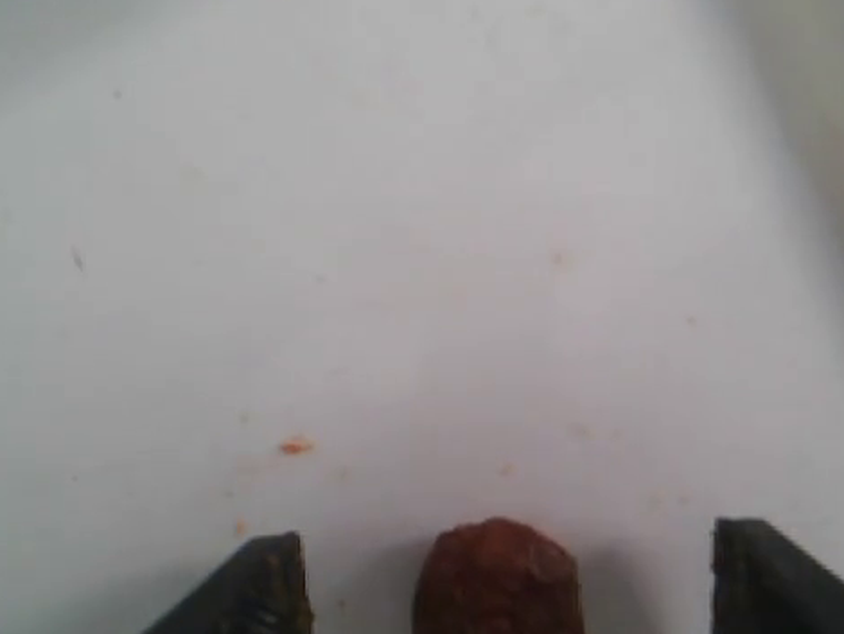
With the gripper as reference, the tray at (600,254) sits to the right.
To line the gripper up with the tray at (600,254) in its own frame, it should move 1 centimetre right and 4 centimetres up.
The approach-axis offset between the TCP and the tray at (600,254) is 3 centimetres.
